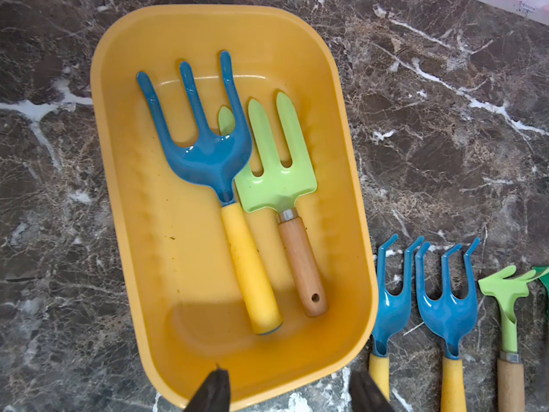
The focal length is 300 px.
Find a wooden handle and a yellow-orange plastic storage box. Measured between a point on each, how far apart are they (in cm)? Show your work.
Wooden handle: at (302, 261), depth ≈ 24.8 cm
Yellow-orange plastic storage box: at (168, 249), depth ≈ 23.7 cm
Offset across the image ≈ 10.8 cm
Depth offset = 24.8 - 23.7 = 1.1 cm
Distance = √(offset across the image² + depth offset²) = √(10.8² + 1.1²) = 10.9 cm
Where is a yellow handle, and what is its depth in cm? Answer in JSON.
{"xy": [251, 267], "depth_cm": 23.7}
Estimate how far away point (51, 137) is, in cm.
21.9
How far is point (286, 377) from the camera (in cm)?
20.7
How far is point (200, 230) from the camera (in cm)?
24.6
